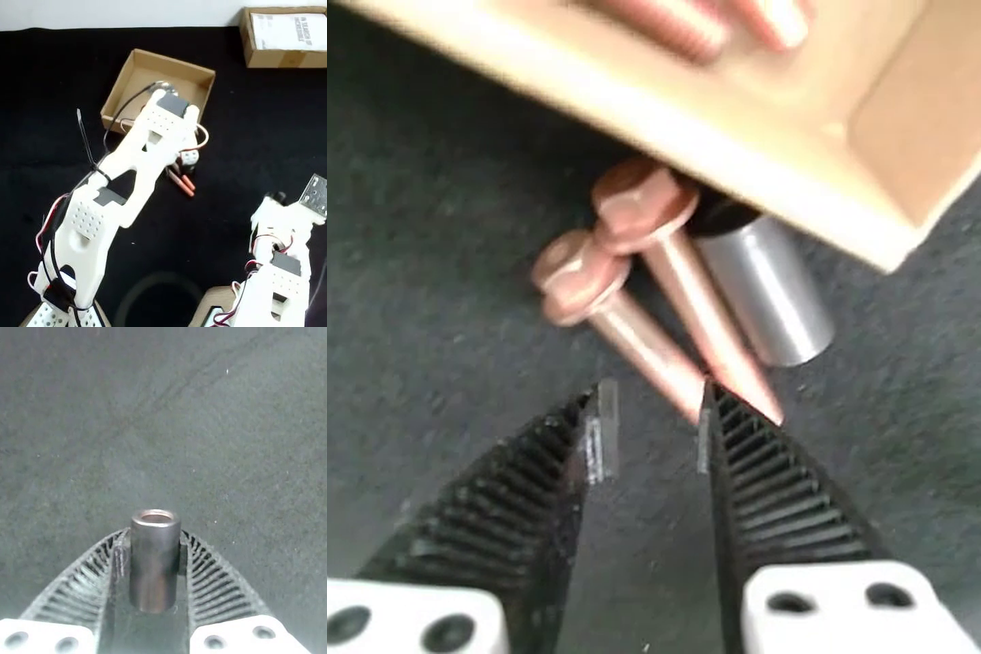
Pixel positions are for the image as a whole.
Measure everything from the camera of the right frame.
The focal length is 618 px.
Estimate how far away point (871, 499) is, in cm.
14.6
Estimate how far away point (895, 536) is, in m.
0.152
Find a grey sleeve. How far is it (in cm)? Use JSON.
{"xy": [765, 292], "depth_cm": 11.3}
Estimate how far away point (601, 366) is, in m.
0.139
